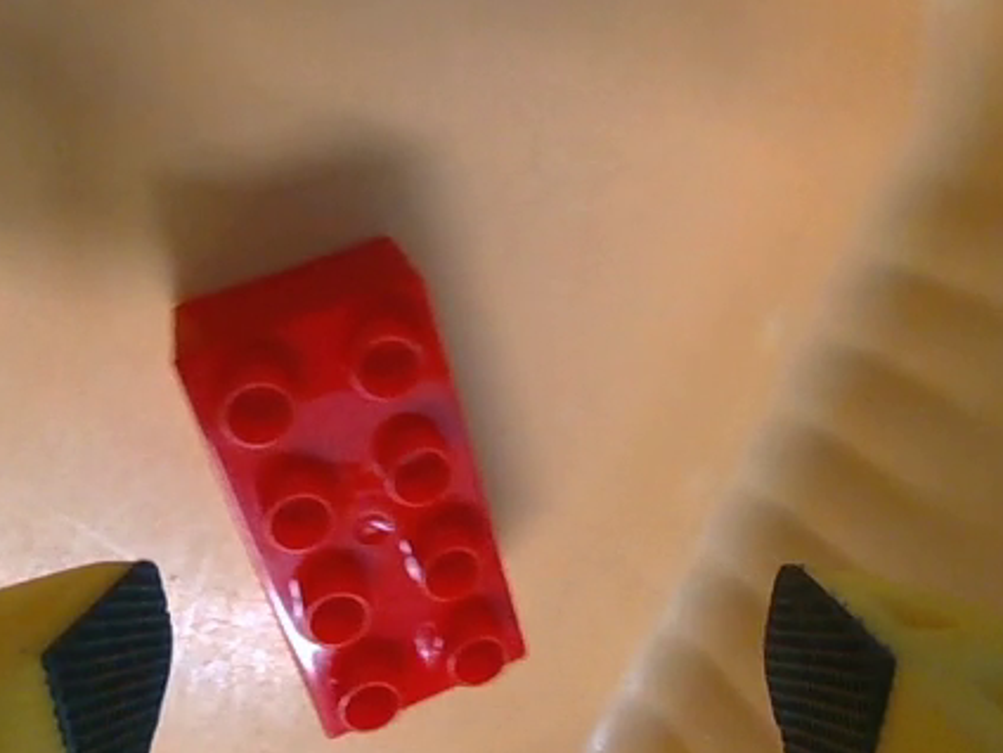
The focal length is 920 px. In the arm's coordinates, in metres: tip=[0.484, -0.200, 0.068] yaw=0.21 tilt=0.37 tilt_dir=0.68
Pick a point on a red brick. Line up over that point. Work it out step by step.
Red brick: at (348, 477)
Where the gripper would land: (398, 482)
Offset right in the image ≈ -0.006 m
Offset up in the image ≈ 0.000 m
Image right, in the arm's axes = (cos(yaw), sin(yaw)) = (cos(0.21), sin(0.21)) = (0.978, 0.208)
Image up, in the arm's axes = (-sin(yaw), cos(yaw)) = (-0.208, 0.978)
Move = offset right · image right + offset up · image up = -0.006 · (0.978, 0.208) + 0.000 · (-0.208, 0.978) = (-0.006, -0.001) m
Goal = tip + move = (0.484, -0.200) + (-0.006, -0.001) = (0.478, -0.201) m
Distance to move = √((-0.006)² + (-0.001)²) = 0.006 m
Lined up before moving (within 0.02 m)? 0.006 < 0.02, so yes
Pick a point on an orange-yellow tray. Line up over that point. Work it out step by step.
Orange-yellow tray: at (715, 62)
Where the gripper would land: (398, 482)
Offset right in the image ≈ 0.053 m
Offset up in the image ≈ 0.049 m
Image right, in the arm's axes = (cos(yaw), sin(yaw)) = (cos(0.21), sin(0.21)) = (0.978, 0.208)
Image up, in the arm's axes = (-sin(yaw), cos(yaw)) = (-0.208, 0.978)
Move = offset right · image right + offset up · image up = 0.053 · (0.978, 0.208) + 0.049 · (-0.208, 0.978) = (0.042, 0.059) m
Goal = tip + move = (0.484, -0.200) + (0.042, 0.059) = (0.526, -0.141) m
Distance to move = √(0.042² + 0.059²) = 0.072 m
Lined up before moving (within 0.02 m)? 0.072 ≥ 0.02, so no
